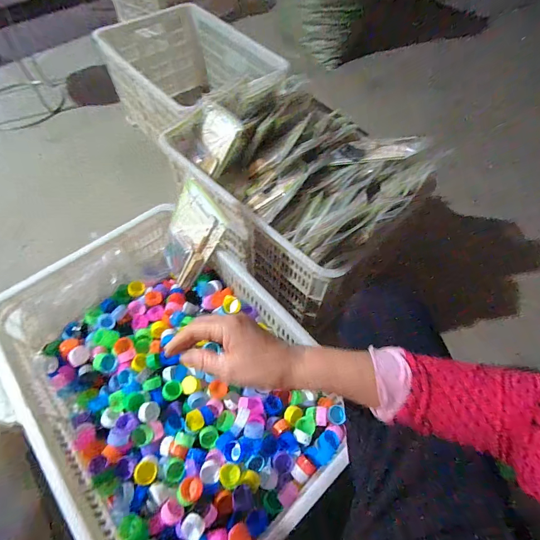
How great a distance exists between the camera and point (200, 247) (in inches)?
26.42

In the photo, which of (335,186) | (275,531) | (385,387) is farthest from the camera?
(335,186)

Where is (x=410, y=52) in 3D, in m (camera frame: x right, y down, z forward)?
(0.561, -0.868, 1.299)

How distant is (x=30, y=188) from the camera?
1369mm

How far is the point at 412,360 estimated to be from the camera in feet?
1.004

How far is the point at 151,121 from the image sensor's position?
1.118 meters

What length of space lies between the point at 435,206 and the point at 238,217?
0.437 meters

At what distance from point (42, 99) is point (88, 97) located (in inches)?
12.46

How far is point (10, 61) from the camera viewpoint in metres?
1.273

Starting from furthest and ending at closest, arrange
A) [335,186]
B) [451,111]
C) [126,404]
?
[451,111] → [335,186] → [126,404]

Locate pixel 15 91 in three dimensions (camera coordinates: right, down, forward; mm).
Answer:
(-980, -688, 1256)

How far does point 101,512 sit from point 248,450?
9.21 inches

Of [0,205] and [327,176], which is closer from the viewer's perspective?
[327,176]

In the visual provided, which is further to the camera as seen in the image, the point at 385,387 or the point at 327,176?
the point at 327,176

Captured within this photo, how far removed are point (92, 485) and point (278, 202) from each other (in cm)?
59.2

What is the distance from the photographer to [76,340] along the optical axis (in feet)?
2.076

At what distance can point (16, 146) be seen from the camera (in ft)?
4.302

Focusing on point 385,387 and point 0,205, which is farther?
point 0,205

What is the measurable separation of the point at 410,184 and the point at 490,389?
0.501m

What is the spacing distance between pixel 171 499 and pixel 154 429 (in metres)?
0.107

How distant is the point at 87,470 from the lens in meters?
0.511

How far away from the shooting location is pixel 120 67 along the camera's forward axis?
1.035m

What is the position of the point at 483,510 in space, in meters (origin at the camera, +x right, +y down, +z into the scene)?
(0.227, 0.255, 0.344)
